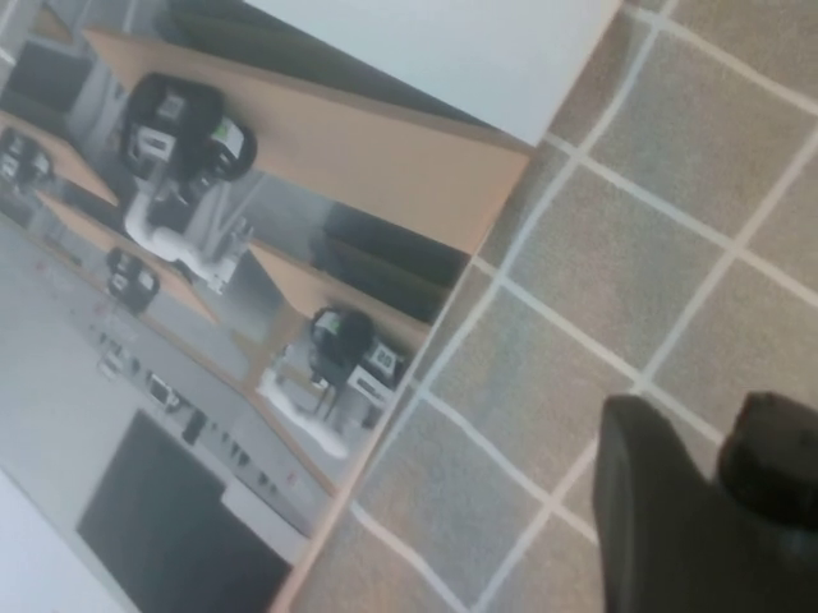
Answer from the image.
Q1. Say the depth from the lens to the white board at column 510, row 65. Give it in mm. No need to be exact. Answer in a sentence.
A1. The white board at column 510, row 65 sits about 222 mm away.

